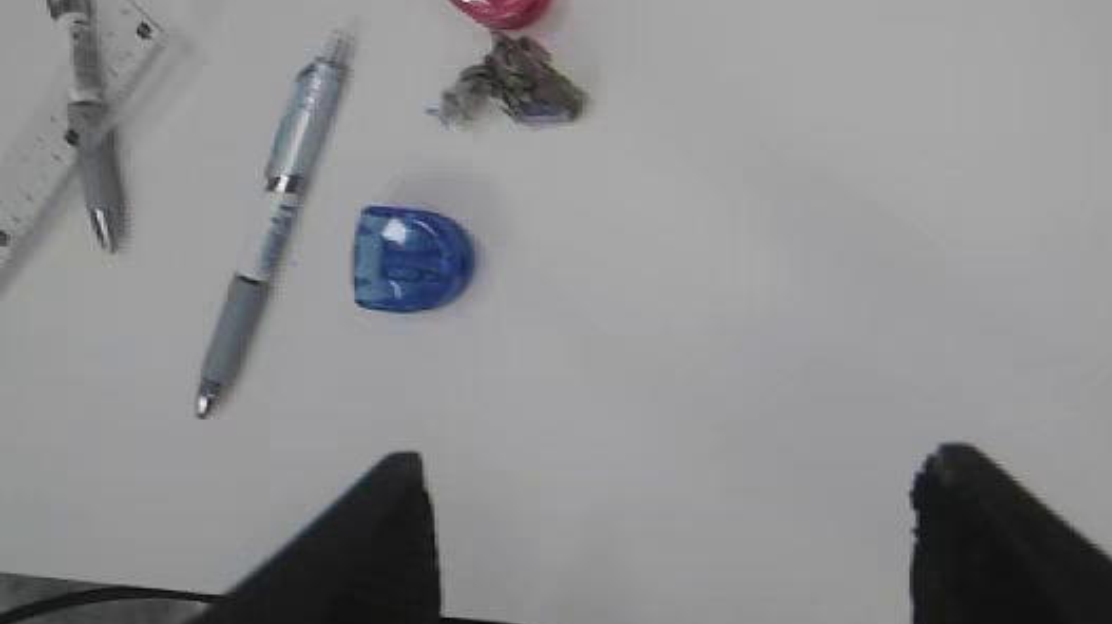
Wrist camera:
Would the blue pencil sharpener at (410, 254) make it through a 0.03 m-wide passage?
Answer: No
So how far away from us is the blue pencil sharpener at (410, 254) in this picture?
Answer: 36.0 cm
